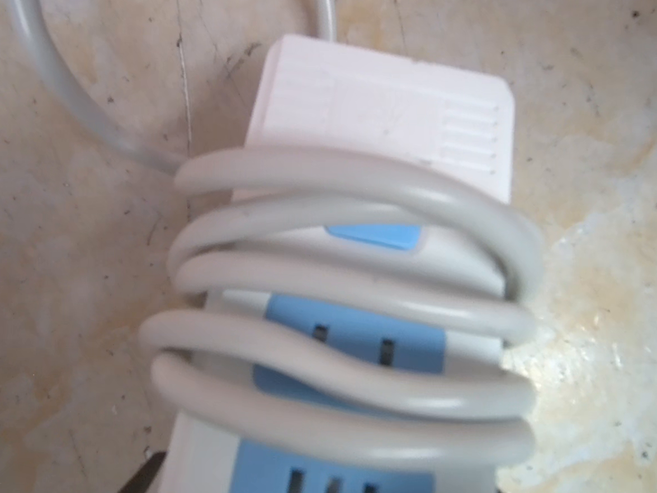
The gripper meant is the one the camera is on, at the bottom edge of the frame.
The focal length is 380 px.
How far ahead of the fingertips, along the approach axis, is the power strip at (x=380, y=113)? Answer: 0.020 meters.
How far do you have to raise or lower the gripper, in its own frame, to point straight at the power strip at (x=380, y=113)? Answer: Up by 0.078 meters.
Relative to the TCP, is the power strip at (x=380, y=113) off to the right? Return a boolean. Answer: True
